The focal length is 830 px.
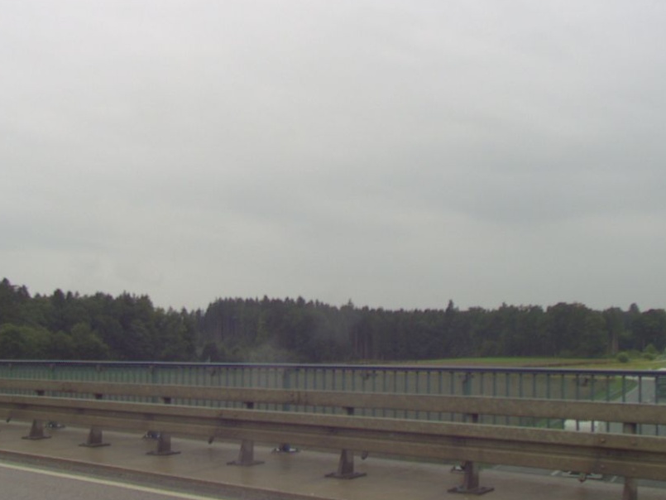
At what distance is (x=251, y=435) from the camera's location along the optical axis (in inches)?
329

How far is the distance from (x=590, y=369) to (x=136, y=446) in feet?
18.6

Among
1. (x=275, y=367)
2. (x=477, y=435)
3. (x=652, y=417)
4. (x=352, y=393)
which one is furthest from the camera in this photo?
(x=275, y=367)

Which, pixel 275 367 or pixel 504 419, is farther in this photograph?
pixel 275 367

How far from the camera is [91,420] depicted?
32.5 ft

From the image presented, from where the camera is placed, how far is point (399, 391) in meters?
7.63

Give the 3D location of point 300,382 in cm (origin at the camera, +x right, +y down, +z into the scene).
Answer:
(-37, 147, 939)

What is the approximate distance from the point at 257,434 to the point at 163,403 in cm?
284

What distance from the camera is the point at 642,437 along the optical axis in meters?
6.11

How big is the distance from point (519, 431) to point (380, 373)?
7.44 ft

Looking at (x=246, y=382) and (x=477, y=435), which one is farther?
(x=246, y=382)

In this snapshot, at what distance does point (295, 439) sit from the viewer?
7.98 metres

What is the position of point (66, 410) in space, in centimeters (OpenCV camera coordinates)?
(-342, 200, 1024)

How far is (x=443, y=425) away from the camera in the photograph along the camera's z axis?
23.2 feet

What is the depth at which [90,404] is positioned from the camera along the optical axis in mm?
9901

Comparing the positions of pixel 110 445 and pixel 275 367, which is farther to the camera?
pixel 110 445

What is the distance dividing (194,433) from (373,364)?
2079 mm

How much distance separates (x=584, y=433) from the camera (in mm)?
6345

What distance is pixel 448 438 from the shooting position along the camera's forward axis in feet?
23.3

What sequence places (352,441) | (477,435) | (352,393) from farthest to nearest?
(352,393)
(352,441)
(477,435)

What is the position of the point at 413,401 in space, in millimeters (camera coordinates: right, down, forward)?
(723, 1351, 7545)

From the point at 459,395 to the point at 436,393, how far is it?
3.51ft

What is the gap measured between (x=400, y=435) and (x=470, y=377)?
1117mm
